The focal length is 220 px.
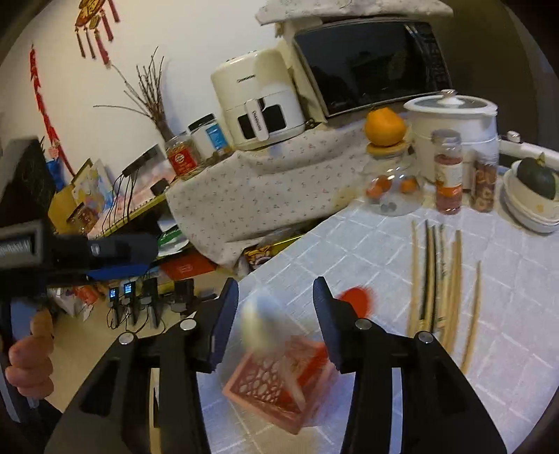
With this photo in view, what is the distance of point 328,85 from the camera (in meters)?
0.43

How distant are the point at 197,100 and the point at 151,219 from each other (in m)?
0.55

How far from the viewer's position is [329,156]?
22.86 inches

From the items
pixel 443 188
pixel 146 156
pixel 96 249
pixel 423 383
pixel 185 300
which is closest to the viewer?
pixel 423 383

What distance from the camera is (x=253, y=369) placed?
6.27 inches

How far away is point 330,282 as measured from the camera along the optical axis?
0.32 metres

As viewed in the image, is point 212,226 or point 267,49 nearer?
point 267,49

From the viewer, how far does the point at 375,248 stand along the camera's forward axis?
33.0cm

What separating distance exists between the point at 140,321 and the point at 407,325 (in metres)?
1.09

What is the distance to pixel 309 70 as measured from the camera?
0.41 meters

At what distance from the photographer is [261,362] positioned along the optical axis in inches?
6.47

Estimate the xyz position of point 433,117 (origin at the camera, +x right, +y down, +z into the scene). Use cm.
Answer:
(28.9, -20.9, 27.4)

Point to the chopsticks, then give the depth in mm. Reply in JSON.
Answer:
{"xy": [433, 279], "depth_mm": 232}

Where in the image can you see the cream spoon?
(253, 326)

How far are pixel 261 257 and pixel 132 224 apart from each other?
597mm

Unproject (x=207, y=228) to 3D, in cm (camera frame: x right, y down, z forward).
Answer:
(-23.4, -1.2, 71.6)

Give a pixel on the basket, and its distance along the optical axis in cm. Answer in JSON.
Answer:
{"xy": [275, 384], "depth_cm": 16.0}

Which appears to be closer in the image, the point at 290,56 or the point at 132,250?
the point at 132,250

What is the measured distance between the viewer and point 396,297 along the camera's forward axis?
247mm

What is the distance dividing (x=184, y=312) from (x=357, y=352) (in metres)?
0.72
